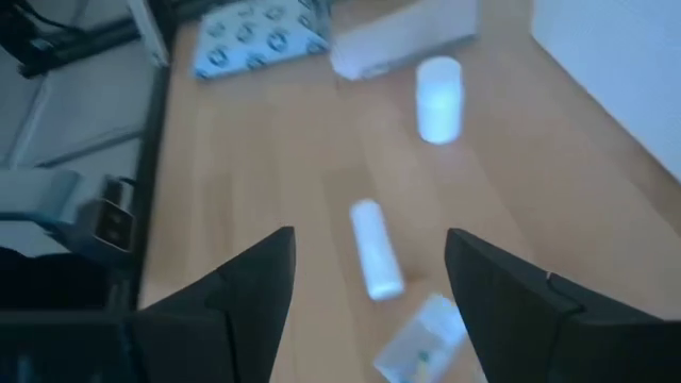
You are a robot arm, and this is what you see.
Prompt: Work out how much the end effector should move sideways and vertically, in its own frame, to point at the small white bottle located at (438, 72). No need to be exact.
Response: right 0.07 metres and up 0.05 metres

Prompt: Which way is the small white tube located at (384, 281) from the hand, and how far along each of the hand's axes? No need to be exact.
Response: right 0.02 metres, down 0.09 metres and forward 0.11 metres

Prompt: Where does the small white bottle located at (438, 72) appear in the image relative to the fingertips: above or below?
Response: above

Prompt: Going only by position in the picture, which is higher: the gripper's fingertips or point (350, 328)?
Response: the gripper's fingertips

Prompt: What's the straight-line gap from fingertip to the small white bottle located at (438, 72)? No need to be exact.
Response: 0.22 metres

